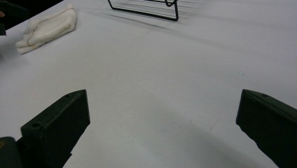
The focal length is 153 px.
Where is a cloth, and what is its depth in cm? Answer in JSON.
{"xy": [47, 28], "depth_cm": 36.7}
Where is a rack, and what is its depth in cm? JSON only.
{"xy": [146, 8], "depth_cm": 33.2}
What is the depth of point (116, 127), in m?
0.16
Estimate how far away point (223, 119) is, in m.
0.14
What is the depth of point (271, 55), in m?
0.17
